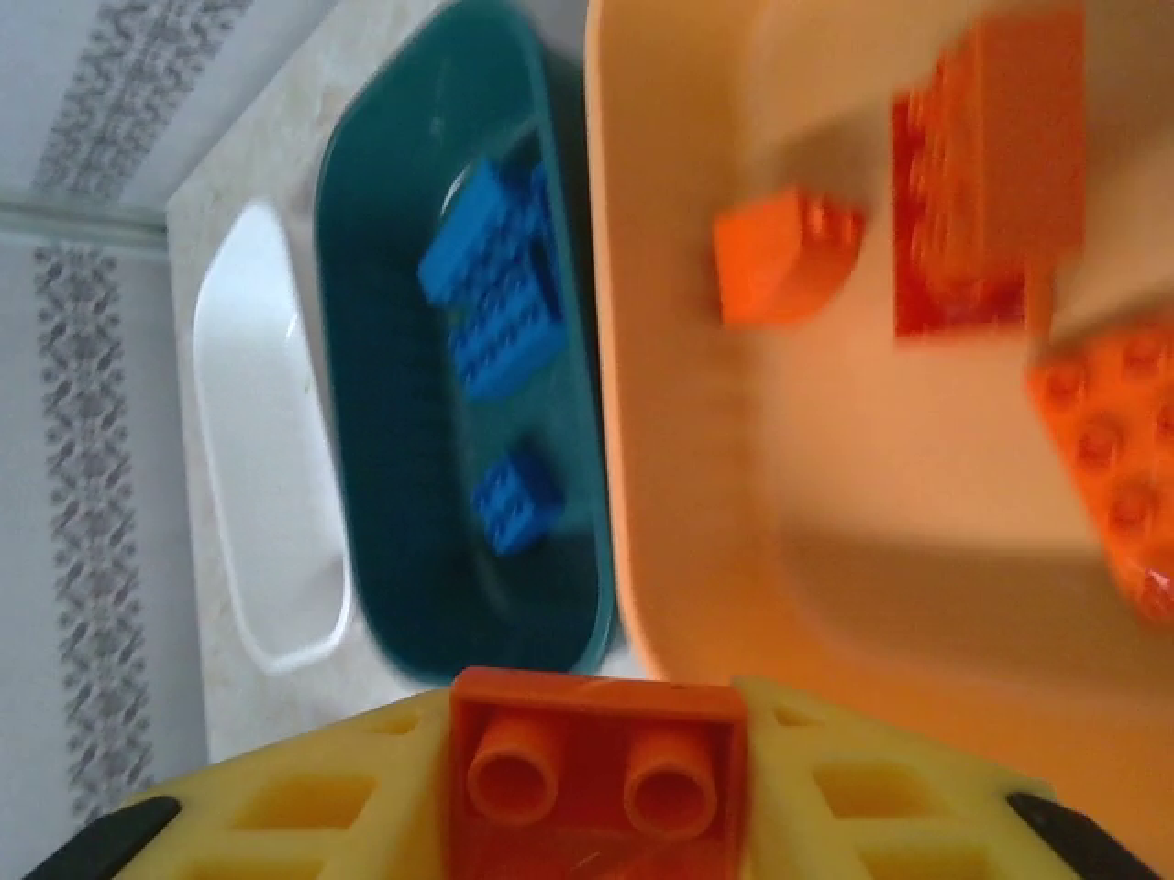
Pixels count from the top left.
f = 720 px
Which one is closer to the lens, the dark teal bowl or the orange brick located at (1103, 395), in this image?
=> The orange brick.
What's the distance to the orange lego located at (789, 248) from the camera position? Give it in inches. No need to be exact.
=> 8 in.
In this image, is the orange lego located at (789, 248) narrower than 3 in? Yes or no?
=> Yes.
